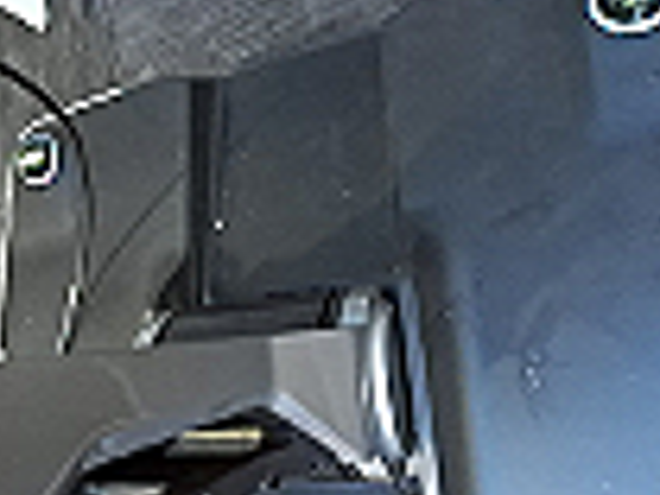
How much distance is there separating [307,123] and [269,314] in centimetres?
21.3

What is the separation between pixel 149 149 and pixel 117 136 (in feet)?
0.142

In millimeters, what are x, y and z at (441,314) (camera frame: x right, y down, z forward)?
(78, 47, 395)

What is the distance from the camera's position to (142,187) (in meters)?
0.514

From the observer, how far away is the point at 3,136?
3.092 ft

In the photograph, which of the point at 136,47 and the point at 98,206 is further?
the point at 136,47

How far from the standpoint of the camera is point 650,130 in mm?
384

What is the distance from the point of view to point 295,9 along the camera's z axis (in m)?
0.788

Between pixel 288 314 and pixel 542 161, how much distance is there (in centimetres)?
20.9

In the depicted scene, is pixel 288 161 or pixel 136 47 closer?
pixel 288 161

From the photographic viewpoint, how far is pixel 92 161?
541 millimetres

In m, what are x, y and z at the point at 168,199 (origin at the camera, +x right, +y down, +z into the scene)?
(-0.149, -0.044, 0.502)

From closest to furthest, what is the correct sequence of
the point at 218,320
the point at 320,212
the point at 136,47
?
the point at 218,320
the point at 320,212
the point at 136,47

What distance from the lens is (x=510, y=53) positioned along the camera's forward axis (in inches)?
16.90

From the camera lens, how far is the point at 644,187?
0.376 meters

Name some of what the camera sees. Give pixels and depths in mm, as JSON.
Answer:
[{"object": "dark plate", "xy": [606, 231], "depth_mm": 377}]

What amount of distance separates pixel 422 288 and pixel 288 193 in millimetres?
154

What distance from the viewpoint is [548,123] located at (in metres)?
0.407
